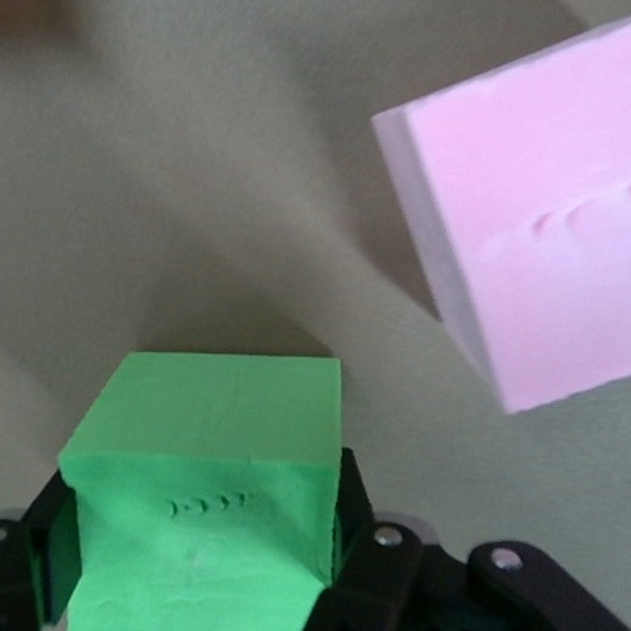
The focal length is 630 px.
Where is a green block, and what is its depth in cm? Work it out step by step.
Position in the image: (200, 466)
Edge pixels: (78, 499), (334, 499)
Apparent size = 334 - 78 = 256 px
Actual size ≈ 5.4 cm
Depth = focal length * actual size / apparent size = 630 * 5.4 / 256 = 13.3 cm
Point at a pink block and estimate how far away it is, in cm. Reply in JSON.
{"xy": [581, 182], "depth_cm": 11.1}
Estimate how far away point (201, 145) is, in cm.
17.5
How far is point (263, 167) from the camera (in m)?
0.17
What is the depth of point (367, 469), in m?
0.19
